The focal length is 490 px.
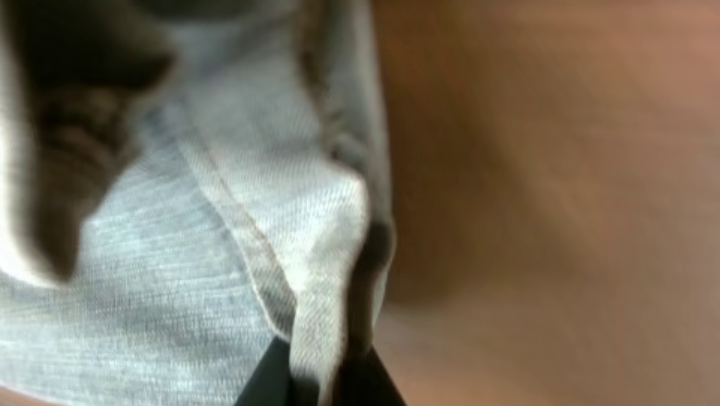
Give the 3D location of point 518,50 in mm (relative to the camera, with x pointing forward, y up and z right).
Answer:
(74, 23, 24)

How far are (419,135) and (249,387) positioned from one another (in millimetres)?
50

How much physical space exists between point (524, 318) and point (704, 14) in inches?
2.36

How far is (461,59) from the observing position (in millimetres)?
78

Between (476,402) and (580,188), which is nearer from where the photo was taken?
(580,188)

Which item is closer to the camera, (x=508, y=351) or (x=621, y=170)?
(x=621, y=170)

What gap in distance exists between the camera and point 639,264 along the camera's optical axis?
0.086 metres

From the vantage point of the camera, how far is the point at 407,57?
0.263 feet

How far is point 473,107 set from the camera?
8.1 cm

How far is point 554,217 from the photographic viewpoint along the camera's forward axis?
8.7cm

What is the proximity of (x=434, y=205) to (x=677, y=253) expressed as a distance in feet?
0.128

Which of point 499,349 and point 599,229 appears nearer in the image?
point 599,229

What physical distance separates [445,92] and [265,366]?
0.173 feet

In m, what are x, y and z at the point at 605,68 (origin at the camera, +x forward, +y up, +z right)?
(0.072, 0.019, 0.035)

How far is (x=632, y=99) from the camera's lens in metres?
0.073

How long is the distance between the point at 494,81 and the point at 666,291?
0.046 m

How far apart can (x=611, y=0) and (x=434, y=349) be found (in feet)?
0.257

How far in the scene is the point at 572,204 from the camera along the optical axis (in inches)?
3.32

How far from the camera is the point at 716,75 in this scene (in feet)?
0.222

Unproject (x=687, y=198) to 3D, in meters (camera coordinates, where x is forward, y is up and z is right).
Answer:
(0.077, 0.001, 0.049)

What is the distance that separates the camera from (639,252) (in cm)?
8.5
